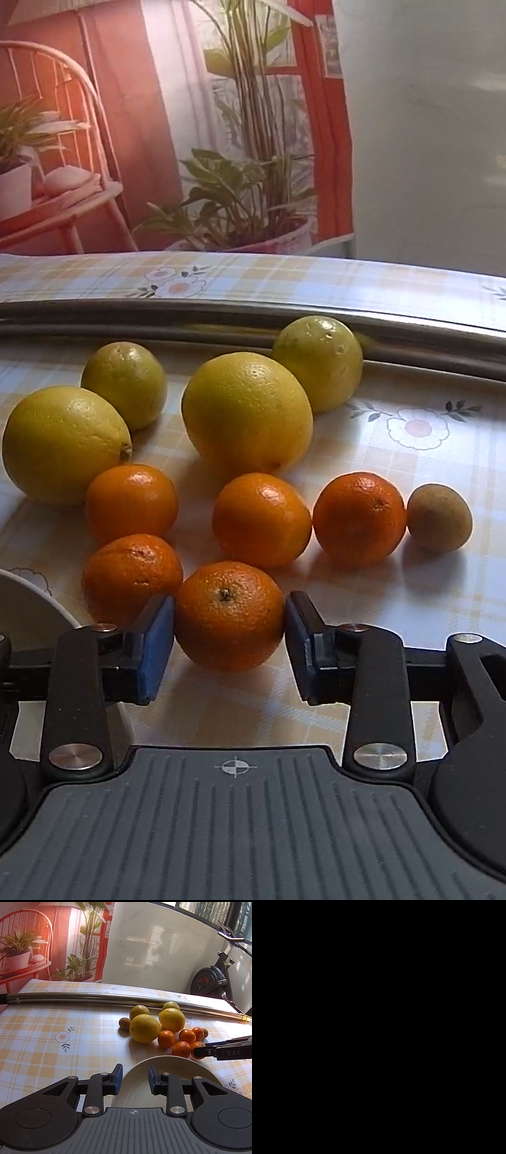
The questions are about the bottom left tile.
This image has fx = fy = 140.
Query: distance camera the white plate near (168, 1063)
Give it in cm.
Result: 23.5 cm
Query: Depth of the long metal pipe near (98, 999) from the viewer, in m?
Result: 0.358 m
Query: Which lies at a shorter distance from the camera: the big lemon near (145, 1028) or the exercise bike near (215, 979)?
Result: The big lemon
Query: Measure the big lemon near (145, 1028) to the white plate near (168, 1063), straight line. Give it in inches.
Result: 3.0 in
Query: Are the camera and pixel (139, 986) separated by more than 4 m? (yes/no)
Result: No
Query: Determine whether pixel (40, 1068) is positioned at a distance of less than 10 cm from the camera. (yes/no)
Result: No
